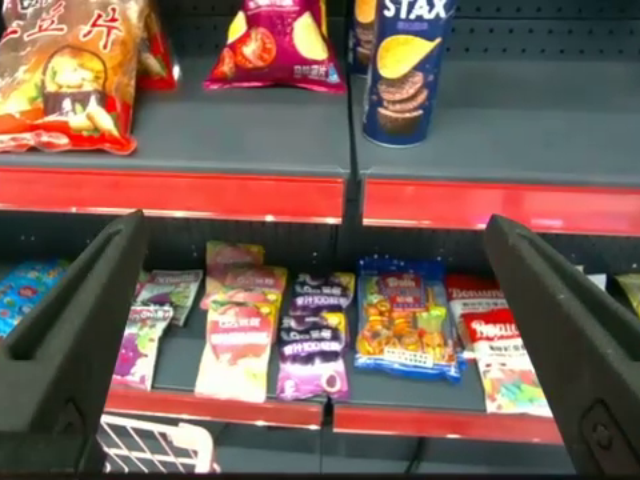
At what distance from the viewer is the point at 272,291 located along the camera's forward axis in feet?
2.557

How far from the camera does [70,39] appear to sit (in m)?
0.412

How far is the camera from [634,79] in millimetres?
582

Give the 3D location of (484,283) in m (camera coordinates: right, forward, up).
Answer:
(0.299, 0.827, -0.080)

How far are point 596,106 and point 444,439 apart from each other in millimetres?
572

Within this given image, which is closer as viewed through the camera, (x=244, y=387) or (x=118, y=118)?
(x=118, y=118)

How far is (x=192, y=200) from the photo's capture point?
0.394 metres

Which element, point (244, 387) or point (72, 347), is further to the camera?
point (244, 387)

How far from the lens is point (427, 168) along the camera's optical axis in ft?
1.307

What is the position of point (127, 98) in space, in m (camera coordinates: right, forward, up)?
(-0.198, 0.438, 0.145)

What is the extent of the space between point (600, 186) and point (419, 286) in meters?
0.428

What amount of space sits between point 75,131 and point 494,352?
2.153 ft

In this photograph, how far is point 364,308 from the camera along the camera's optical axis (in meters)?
0.751

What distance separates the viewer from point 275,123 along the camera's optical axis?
46.6cm

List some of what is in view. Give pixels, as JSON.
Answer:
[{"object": "white wire grid", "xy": [148, 447]}]

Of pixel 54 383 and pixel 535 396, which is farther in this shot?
pixel 535 396

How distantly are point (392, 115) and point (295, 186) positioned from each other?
114 mm

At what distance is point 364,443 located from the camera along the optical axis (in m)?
0.761
